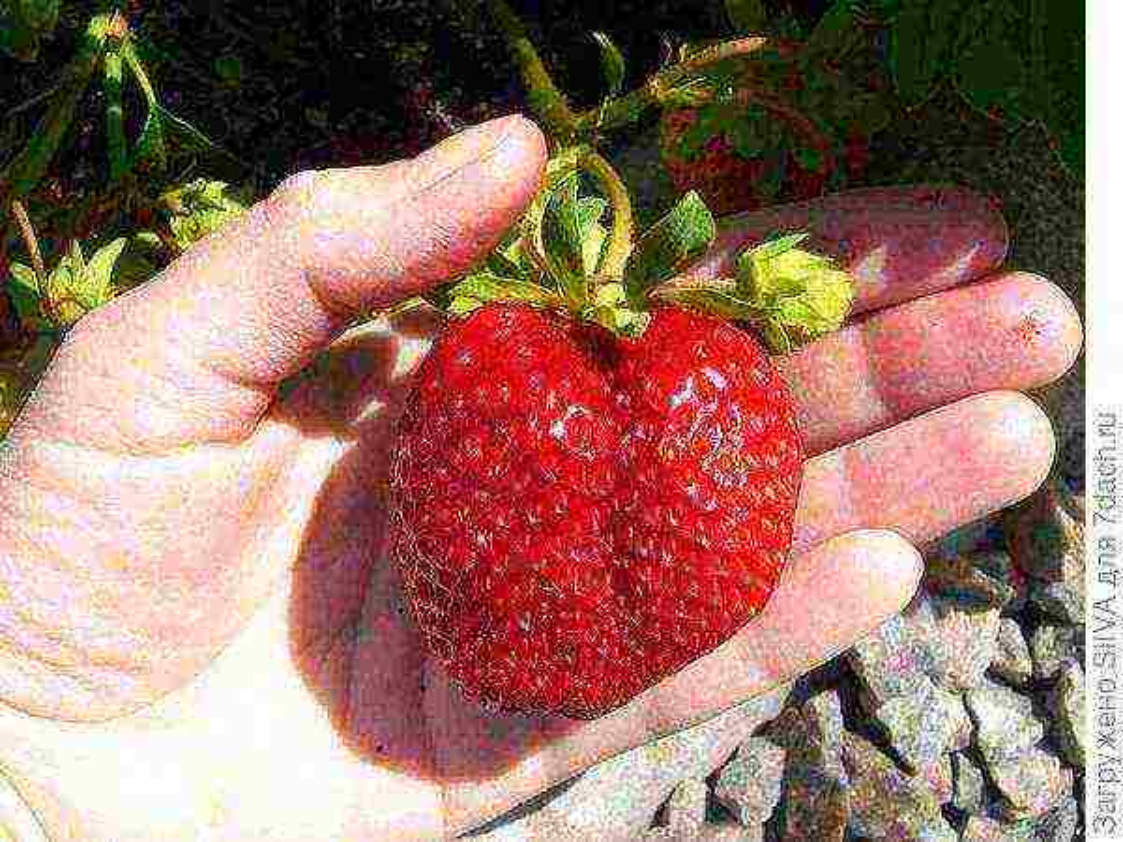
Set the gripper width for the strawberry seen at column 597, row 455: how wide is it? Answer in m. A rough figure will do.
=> 0.06m
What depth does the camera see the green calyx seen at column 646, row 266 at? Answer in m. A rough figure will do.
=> 0.32m or so.
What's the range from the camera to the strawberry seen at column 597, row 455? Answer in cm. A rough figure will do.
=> Roughly 31cm from the viewpoint.
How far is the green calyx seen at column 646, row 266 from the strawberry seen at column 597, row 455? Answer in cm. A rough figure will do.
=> Approximately 3cm.
